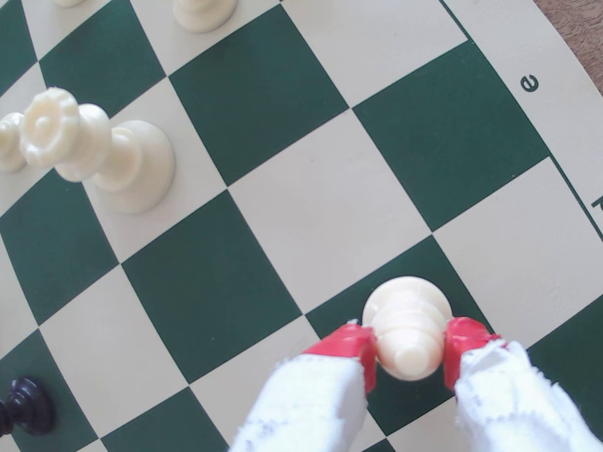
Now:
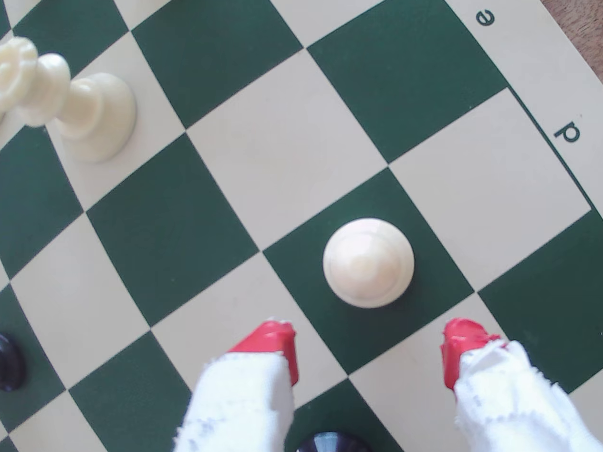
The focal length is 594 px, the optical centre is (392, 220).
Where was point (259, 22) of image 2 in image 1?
[303, 79]
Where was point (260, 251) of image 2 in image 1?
[303, 315]
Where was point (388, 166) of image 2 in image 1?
[431, 234]
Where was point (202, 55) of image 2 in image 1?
[243, 110]
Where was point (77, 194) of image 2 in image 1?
[111, 245]
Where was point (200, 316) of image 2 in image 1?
[240, 374]
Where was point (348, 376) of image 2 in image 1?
[386, 437]
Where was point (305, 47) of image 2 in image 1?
[350, 107]
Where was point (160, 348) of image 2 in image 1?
[199, 404]
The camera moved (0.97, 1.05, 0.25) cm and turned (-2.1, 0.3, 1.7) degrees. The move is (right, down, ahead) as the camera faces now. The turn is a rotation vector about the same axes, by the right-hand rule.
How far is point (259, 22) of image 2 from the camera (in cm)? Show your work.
Match in image 1: (303, 79)
Lens distortion: too large to triangulate
Estimated depth: about 14.1 cm
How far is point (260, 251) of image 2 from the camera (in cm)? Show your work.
Match in image 1: (303, 315)
Lens distortion: small
Without the rotation = (303, 315) rotated by (2.1, -0.3, -1.7) degrees = (303, 295)
Parallax in y = 295 - 251 = 44 px
Pixels from centre = 295 - 220 = 75 px
Depth = (focal length * move down - pixels from centre * move ahead) / parallax = (594 * 1.05 - 75 * 0.25) / 44 = (623.7 - 18.75) / 44 = 604.95 / 44 = 13.7 cm
